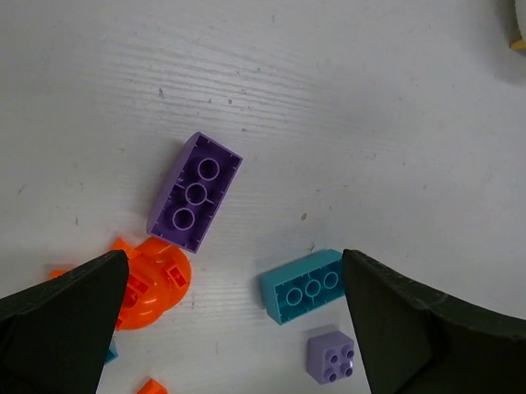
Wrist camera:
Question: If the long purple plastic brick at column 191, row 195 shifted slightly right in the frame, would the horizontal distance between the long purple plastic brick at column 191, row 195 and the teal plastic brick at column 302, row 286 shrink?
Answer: yes

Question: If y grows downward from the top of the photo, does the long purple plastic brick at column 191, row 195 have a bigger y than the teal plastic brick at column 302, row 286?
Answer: no

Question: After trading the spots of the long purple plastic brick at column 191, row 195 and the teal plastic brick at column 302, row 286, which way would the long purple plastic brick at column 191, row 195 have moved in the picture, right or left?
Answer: right

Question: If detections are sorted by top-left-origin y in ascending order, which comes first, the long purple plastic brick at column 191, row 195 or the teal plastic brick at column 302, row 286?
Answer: the long purple plastic brick

